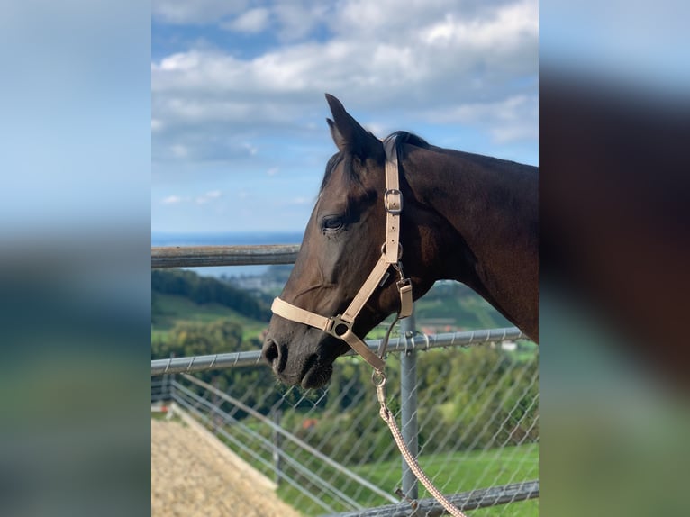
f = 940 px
To grasp the metal fence post at <409, 404>, the gripper must open about 5 cm.
Looking through the camera, the wooden fence rail is about 266 cm away.
The wooden fence rail measures 5 cm across.
The actual distance between the metal fence post at <409, 404> and the horse at <419, 253> is close to 73 cm.
The distance from the camera to the horse at <419, 253> comes out to 226 cm.
